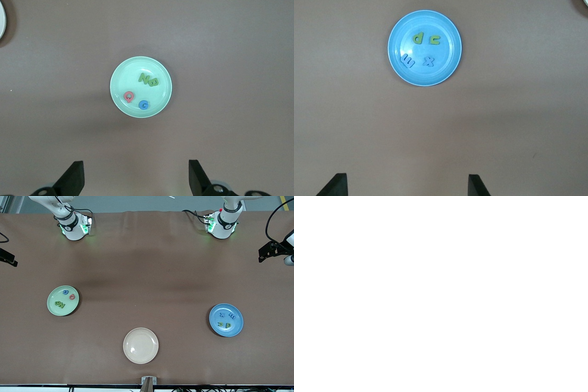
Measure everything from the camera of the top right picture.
Q: How far must the fingertips go to be at the blue plate @ (426,75) in inches? Roughly is fine. Number only.
A: 18
